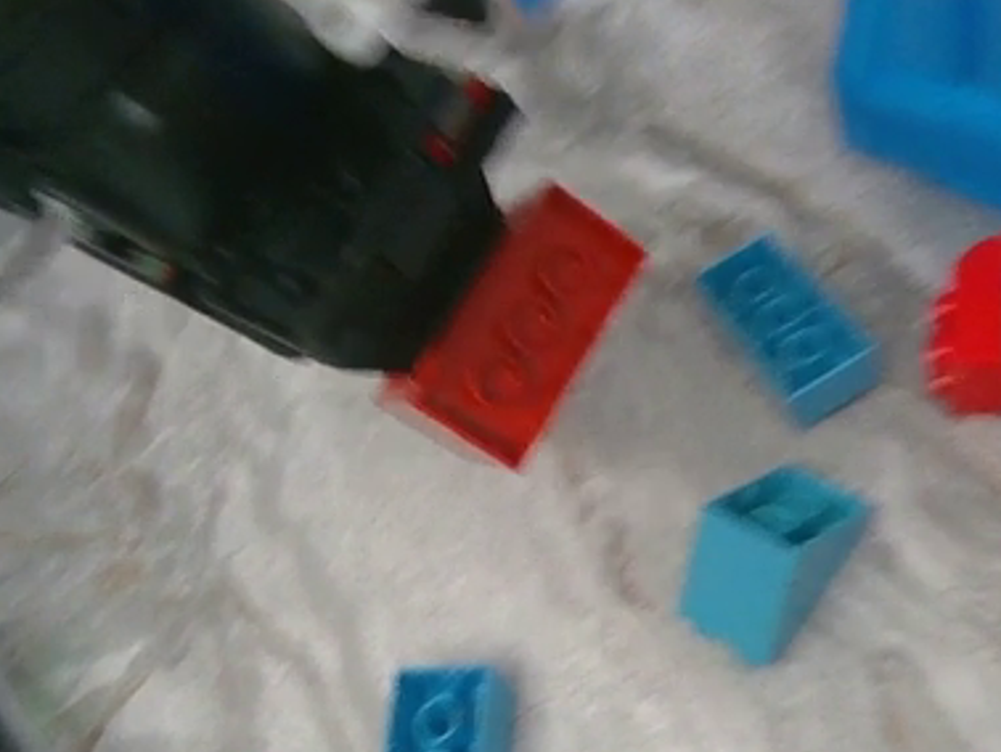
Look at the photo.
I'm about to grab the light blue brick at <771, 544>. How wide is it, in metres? I'd estimate 0.04 metres.
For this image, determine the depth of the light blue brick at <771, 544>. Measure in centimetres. It's 28 centimetres away.
